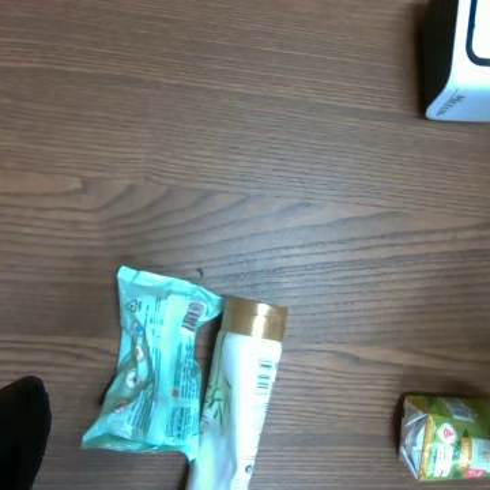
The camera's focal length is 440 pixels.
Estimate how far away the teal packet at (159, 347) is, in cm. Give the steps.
Physical size: about 12.3 cm
Edges: (138, 451), (174, 279)
Size in pixels = sqrt((174 - 138)^2 + (451 - 279)^2) = 176 px
Distance = focal length * physical size / size in pixels = 440 * 12.3 / 176 = 30.8 cm
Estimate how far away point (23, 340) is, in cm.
32.3
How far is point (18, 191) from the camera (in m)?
0.333
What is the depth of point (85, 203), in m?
0.342
